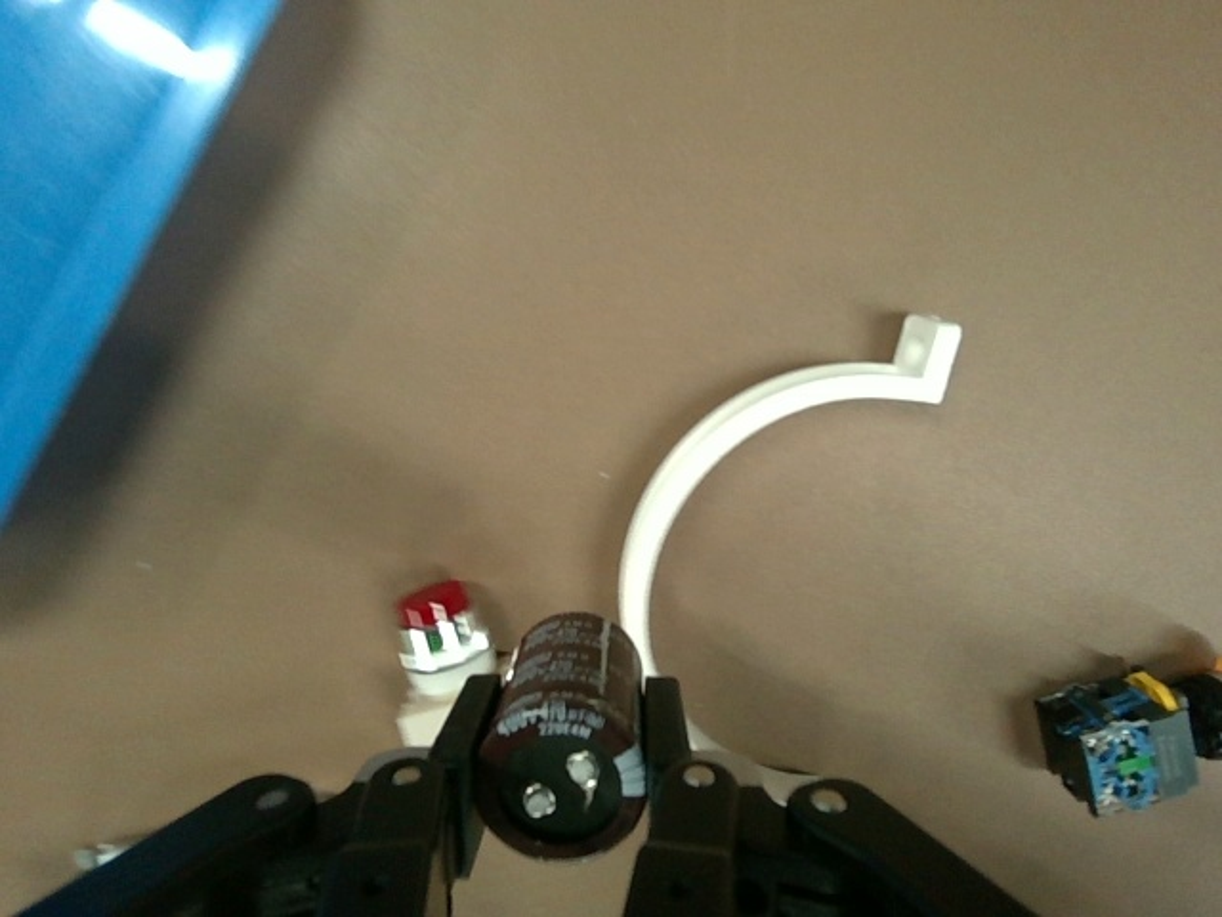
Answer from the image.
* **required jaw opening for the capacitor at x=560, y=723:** 2.7 cm.
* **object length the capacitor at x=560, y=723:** 4.8 cm.
